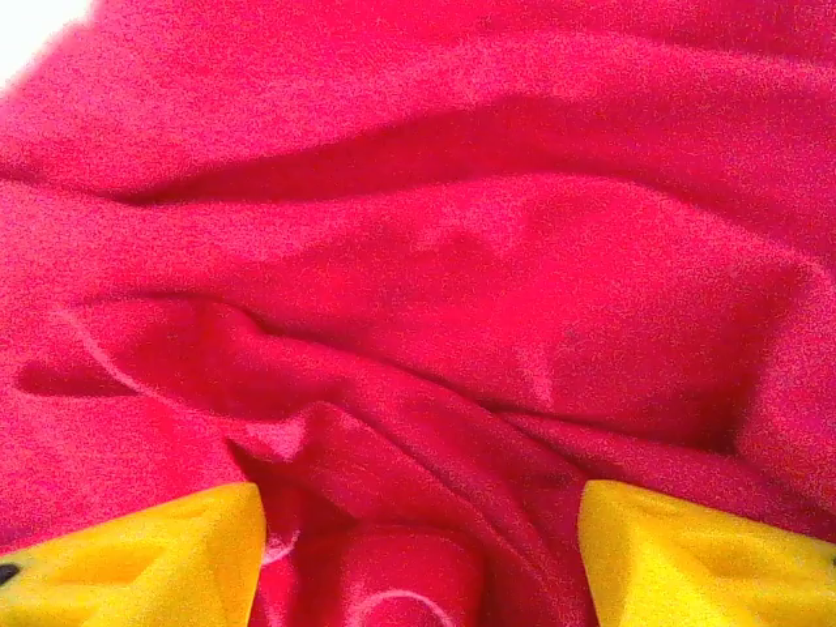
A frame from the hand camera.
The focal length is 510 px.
Distance from the claw tips to the red cloth @ [419, 268] is estimated at 4.4 centimetres.
